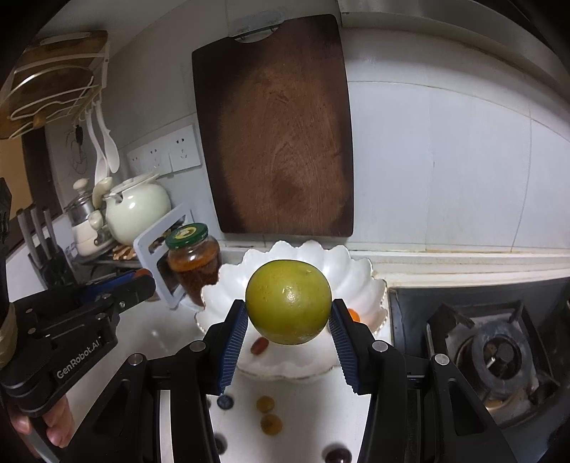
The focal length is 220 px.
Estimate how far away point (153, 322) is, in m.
0.370
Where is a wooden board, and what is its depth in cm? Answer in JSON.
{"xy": [271, 98], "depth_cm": 29.0}
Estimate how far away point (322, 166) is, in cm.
32.8
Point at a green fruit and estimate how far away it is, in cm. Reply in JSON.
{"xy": [288, 295], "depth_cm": 10.2}
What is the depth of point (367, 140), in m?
0.314
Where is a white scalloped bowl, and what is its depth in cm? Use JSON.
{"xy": [349, 277], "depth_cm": 37.7}
